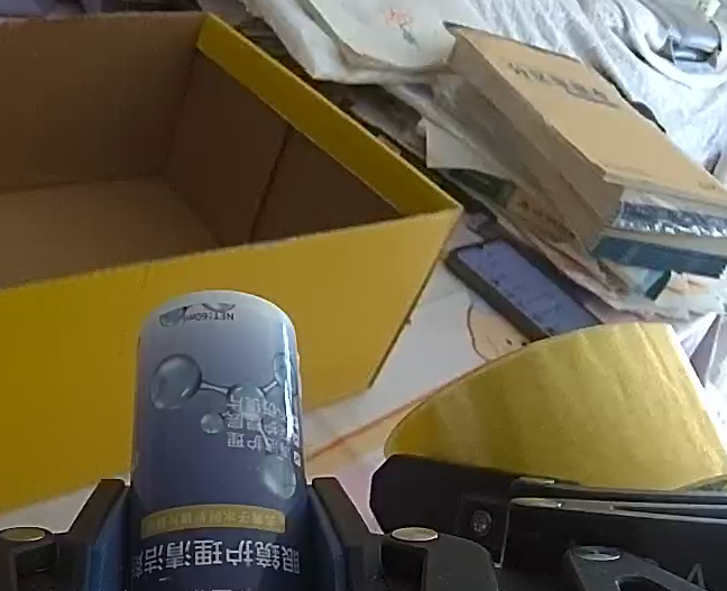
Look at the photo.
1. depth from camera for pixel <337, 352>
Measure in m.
0.388 m
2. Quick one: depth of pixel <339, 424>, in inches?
16.3 in
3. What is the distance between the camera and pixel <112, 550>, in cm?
11.1 cm
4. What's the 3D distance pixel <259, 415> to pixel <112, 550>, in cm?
3.4 cm
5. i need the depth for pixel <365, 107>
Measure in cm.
73.8 cm
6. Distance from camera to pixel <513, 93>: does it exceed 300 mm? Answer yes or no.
Yes
